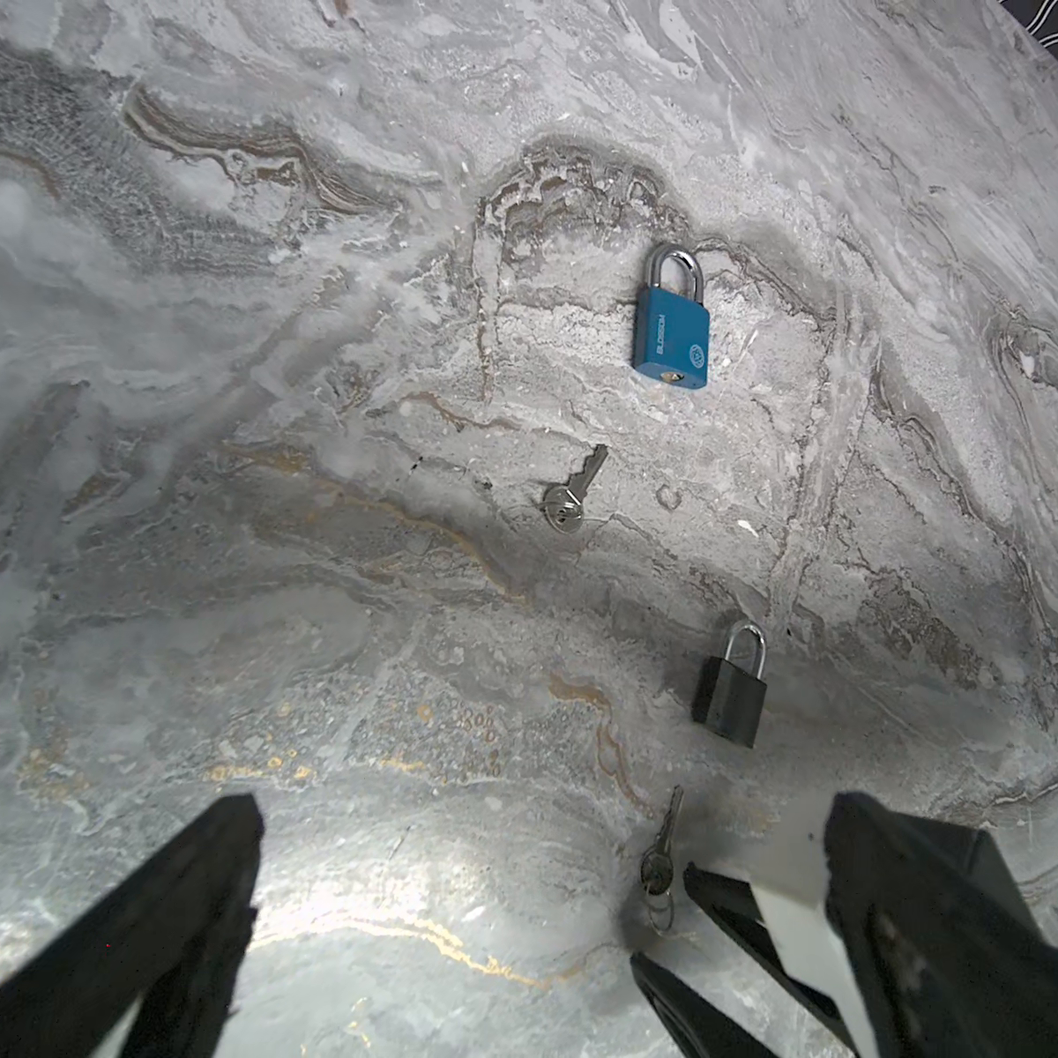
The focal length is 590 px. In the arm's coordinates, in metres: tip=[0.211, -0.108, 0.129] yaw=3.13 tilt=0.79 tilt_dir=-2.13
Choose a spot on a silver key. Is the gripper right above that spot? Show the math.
Silver key: at (564, 497)
Where the gripper would land: (373, 720)
Gap right in the picture ≈ 0.073 m
Gap up in the picture ≈ 0.077 m
Picture right, in the arm's axes = (cos(yaw), sin(yaw)) = (cos(3.13), sin(3.13)) = (-1.000, 0.012)
Picture up, in the arm's axes = (-sin(yaw), cos(yaw)) = (-0.012, -1.000)
Move = gap right · picture right + gap up · picture up = 0.073 · (-1.000, 0.012) + 0.077 · (-0.012, -1.000) = (-0.074, -0.076) m
New position = tip + move = (0.211, -0.108) + (-0.074, -0.076) = (0.137, -0.184) m
Length of the move = √((-0.074)² + (-0.076)²) = 0.106 m
Lined up (within 0.02 m)? 0.106 ≥ 0.02, so no
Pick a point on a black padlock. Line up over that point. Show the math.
Black padlock: at (729, 692)
Where the gripper would land: (373, 720)
Gap right in the picture ≈ 0.153 m
Gap up in the picture ≈ 0.001 m
Picture right, in the arm's axes = (cos(yaw), sin(yaw)) = (cos(3.13), sin(3.13)) = (-1.000, 0.012)
Picture up, in the arm's axes = (-sin(yaw), cos(yaw)) = (-0.012, -1.000)
Move = gap right · picture right + gap up · picture up = 0.153 · (-1.000, 0.012) + 0.001 · (-0.012, -1.000) = (-0.153, 0.001) m
New position = tip + move = (0.211, -0.108) + (-0.153, 0.001) = (0.058, -0.107) m
Length of the move = √((-0.153)² + 0.001²) = 0.153 m
Lined up before moving (within 0.02 m)? 0.153 ≥ 0.02, so no
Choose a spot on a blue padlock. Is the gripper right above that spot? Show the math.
Blue padlock: at (670, 332)
Where the gripper would land: (373, 720)
Gap right in the picture ≈ 0.119 m
Gap up in the picture ≈ 0.148 m
Picture right, in the arm's axes = (cos(yaw), sin(yaw)) = (cos(3.13), sin(3.13)) = (-1.000, 0.012)
Picture up, in the arm's axes = (-sin(yaw), cos(yaw)) = (-0.012, -1.000)
Move = gap right · picture right + gap up · picture up = 0.119 · (-1.000, 0.012) + 0.148 · (-0.012, -1.000) = (-0.121, -0.147) m
New position = tip + move = (0.211, -0.108) + (-0.121, -0.147) = (0.090, -0.255) m
Length of the move = √((-0.121)² + (-0.147)²) = 0.190 m
Lined up (within 0.02 m)? 0.190 ≥ 0.02, so no
